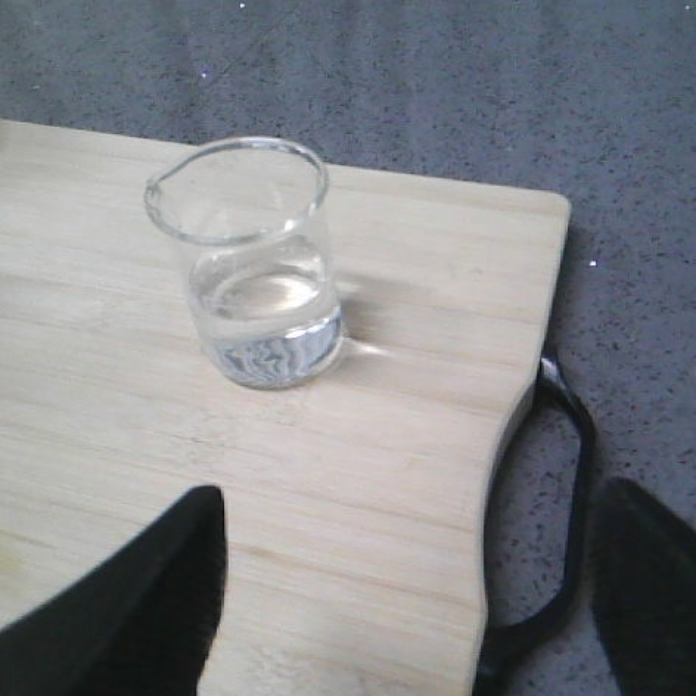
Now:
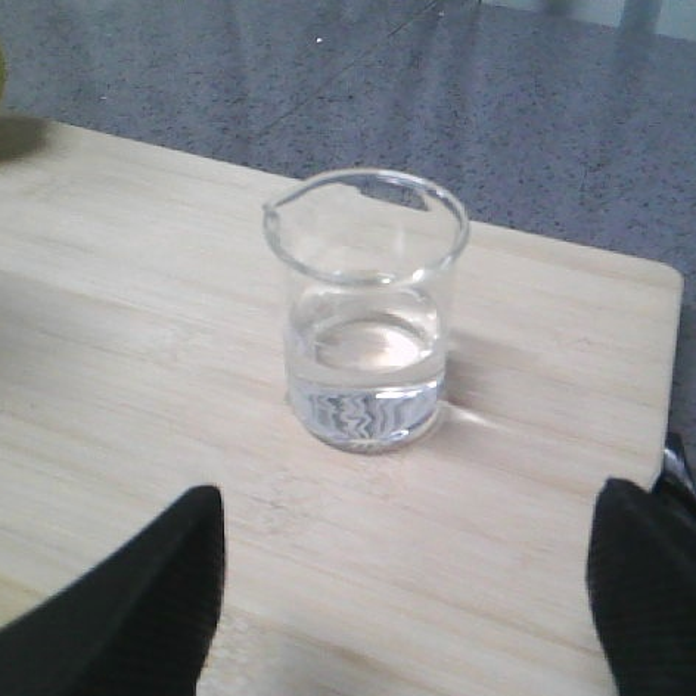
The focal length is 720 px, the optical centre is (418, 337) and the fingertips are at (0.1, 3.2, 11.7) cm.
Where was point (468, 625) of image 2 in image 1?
[358, 518]
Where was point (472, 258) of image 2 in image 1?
[376, 206]
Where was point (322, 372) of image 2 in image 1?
[226, 325]
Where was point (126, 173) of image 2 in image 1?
[54, 159]
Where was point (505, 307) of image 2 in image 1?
[405, 248]
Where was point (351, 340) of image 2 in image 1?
[247, 293]
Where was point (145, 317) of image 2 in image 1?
[76, 291]
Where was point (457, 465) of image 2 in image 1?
[356, 391]
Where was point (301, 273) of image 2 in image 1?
[182, 240]
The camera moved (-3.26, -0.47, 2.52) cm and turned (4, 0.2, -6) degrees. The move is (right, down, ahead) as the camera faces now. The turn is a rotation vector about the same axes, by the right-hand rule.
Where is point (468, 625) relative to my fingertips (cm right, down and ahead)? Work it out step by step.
In image 1: (358, 518)
Lens distortion: small
Corrected for the turn = (358, 518) rotated by (-4, -0.2, 6) degrees = (333, 565)
Disparity in x = 333 - 468 = -135 px
Pixels from centre = 333 - 418 = -85 px
Depth = (focal length * move right - pixels from centre * move ahead) / disparity = (720 * (-3.26) - (-85) * 2.52) / (-135) = (-2347.2 - (-214.2)) / (-135) = -2133 / (-135) = 15.8 cm
Right of the camera = (x - centre x) * depth / focal length = (468 - 418) * 15.8 / 720 = 1.1 cm
Down from the camera = (y - centre y) * depth / focal length = (625 - 337) * 15.8 / 720 = 6.3 cm
From the fingertips = (right, down, depth) - fingertips = (1.1, 6.3, 15.8) - (0.1, 3.2, 11.7) = (1.0, 3.1, 4.1) cm
Between the fingers? no
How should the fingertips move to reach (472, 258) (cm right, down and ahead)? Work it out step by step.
In image 1: (376, 206)
Lens distortion: small
Corrected for the turn = (376, 206) rotated by (-4, -0.2, 6) degrees = (385, 254)
Disparity in x = 385 - 472 = -87 px
Pixels from centre = 385 - 418 = -33 px
Depth = (focal length * move right - pixels from centre * move ahead) / disparity = (720 * (-3.26) - (-33) * 2.52) / (-87) = (-2347.2 - (-83.16)) / (-87) = -2264.04 / (-87) = 26.0 cm
Right of the camera = (x - centre x) * depth / focal length = (472 - 418) * 26.0 / 720 = 1.9 cm
Down from the camera = (y - centre y) * depth / focal length = (258 - 337) * 26.0 / 720 = -2.9 cm
From the fingertips = (right, down, depth) - fingertips = (1.9, -2.9, 26.0) - (0.1, 3.2, 11.7) = (1.8, -6.1, 14.3) cm
Between the fingers? no
